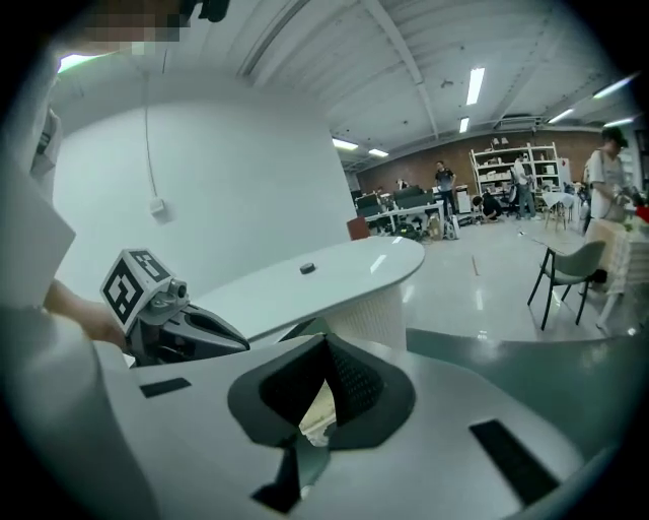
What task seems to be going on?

Someone seems to be using hand-held grippers near a white table with a small dark object on it.

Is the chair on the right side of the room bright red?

No, it's greenish.

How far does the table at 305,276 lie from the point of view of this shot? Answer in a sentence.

The camera is 44.6 cm from the table at 305,276.

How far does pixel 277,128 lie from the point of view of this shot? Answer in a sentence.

It's roughly 110.1 cm from the lens.

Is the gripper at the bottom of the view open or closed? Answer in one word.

Open

